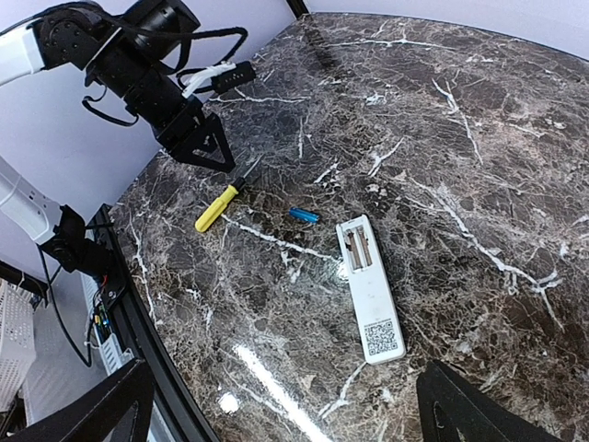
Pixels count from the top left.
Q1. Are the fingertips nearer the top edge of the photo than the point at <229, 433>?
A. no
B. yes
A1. B

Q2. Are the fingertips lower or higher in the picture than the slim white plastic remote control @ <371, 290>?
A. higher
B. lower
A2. B

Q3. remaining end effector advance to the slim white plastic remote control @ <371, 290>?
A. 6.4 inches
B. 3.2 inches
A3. A

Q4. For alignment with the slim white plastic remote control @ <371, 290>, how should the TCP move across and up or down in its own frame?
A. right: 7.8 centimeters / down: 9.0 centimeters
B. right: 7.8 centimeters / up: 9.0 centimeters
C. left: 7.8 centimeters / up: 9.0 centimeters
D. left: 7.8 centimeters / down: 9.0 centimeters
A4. A

